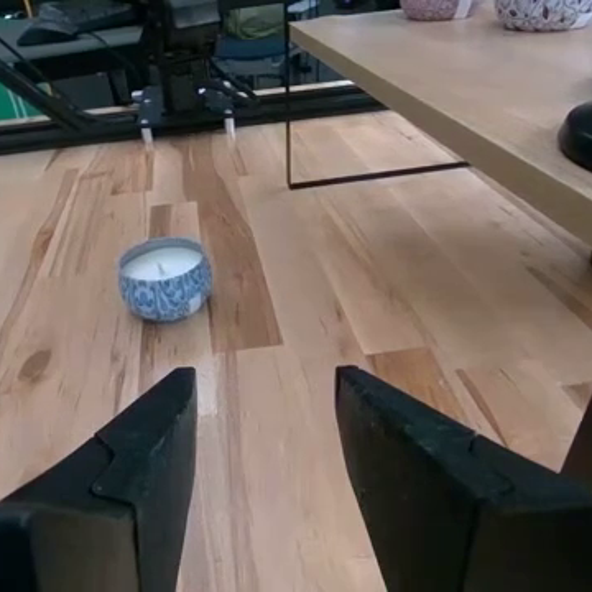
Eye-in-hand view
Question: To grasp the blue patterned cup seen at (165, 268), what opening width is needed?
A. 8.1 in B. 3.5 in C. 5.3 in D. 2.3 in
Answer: D

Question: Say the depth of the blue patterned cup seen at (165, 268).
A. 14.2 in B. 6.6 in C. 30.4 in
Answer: A

